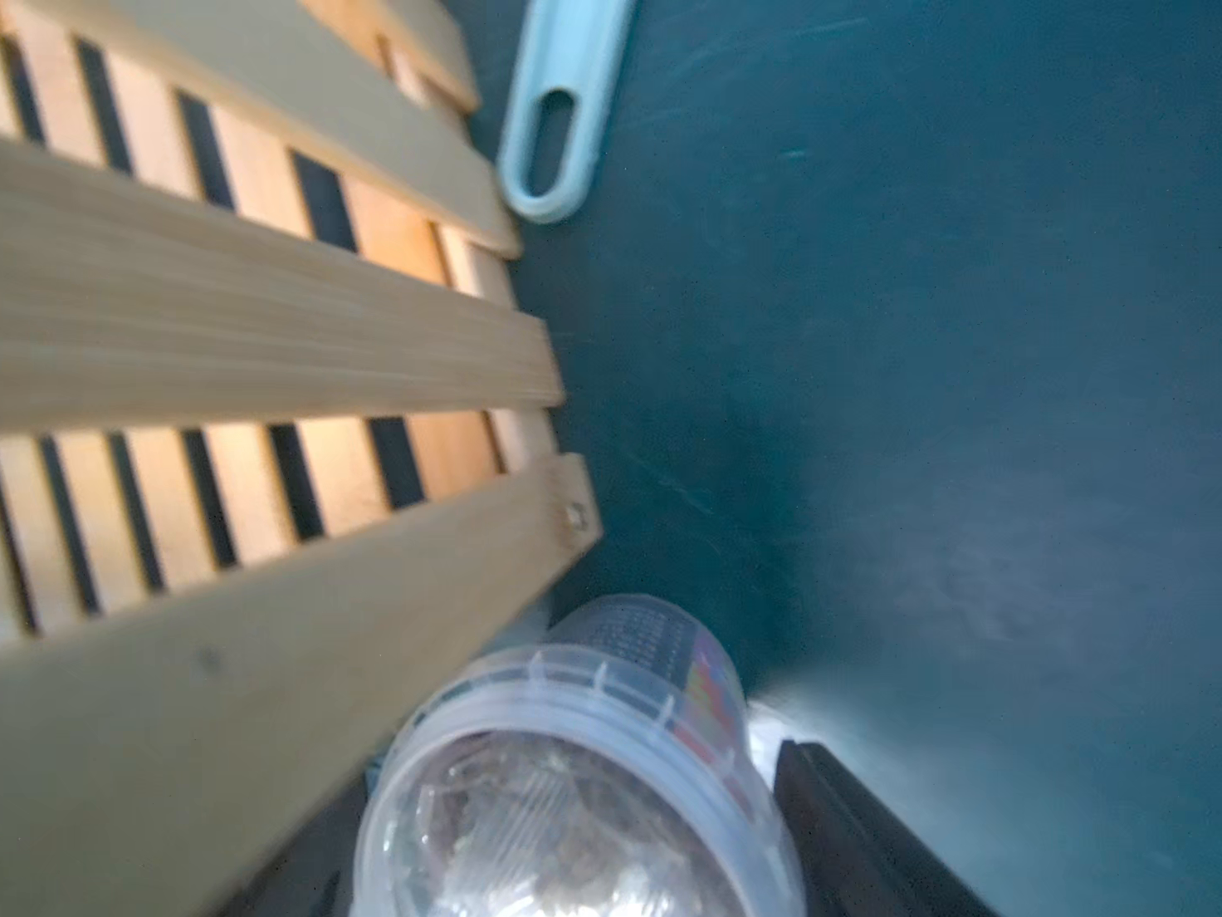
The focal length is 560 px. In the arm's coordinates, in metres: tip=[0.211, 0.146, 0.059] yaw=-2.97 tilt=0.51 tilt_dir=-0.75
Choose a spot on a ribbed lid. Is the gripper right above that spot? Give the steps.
Ribbed lid: at (567, 821)
Going straight down, the gripper lands at: (565, 786)
Gap right in the picture ≈ 0.005 m
Gap up in the picture ≈ 0.003 m
Picture right, in the arm's axes = (cos(yaw), sin(yaw)) = (cos(-2.97), sin(-2.97)) = (-0.985, -0.171)
Picture up, in the arm's axes = (-sin(yaw), cos(yaw)) = (0.171, -0.985)
Move = gap right × picture right + gap up × picture up = 0.005 × (-0.985, -0.171) + 0.003 × (0.171, -0.985) = (-0.004, -0.004) m
Goal = tip + move = (0.211, 0.146) + (-0.004, -0.004) = (0.207, 0.142) m
Length of the move = √((-0.004)² + (-0.004)²) = 0.006 m
Lined up (within 0.02 m)? 0.006 < 0.02, so yes
